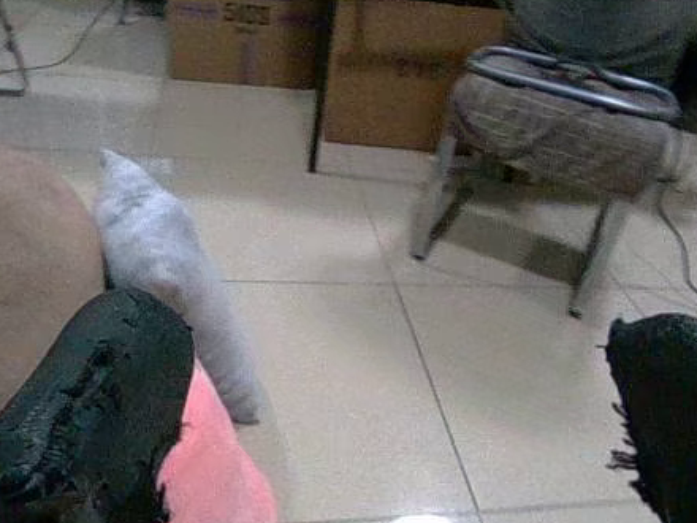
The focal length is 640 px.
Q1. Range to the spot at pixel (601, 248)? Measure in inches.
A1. ~48.1 in

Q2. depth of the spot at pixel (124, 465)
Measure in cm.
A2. ~7.2 cm

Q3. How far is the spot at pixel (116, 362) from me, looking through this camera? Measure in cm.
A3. ~7.6 cm

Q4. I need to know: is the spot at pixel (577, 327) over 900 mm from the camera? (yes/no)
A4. yes

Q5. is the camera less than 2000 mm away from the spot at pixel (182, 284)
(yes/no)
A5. yes

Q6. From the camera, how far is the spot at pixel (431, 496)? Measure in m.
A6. ~0.917 m

